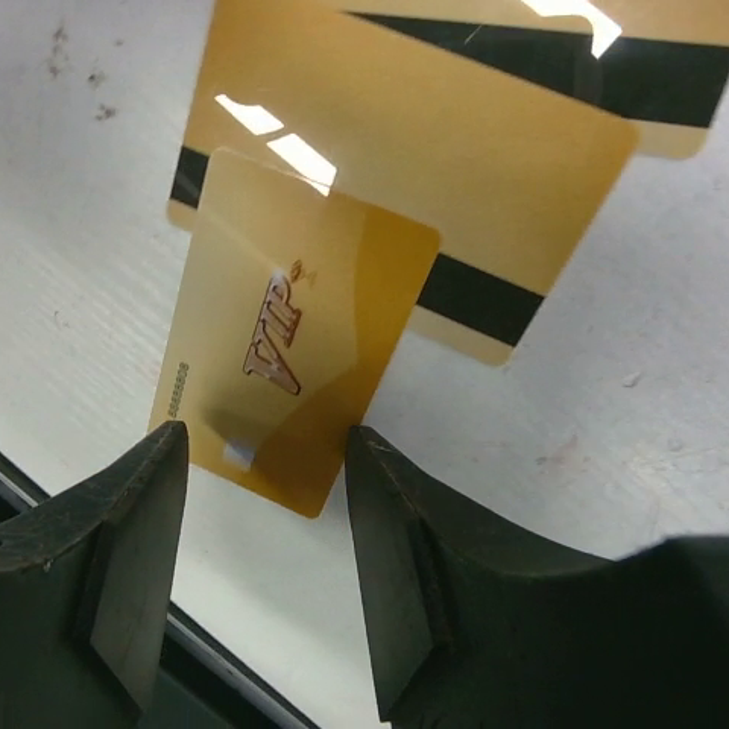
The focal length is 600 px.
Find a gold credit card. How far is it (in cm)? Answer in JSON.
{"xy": [302, 274], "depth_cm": 13.7}
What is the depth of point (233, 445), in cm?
16.4
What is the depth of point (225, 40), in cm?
12.3
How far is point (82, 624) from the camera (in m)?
0.069
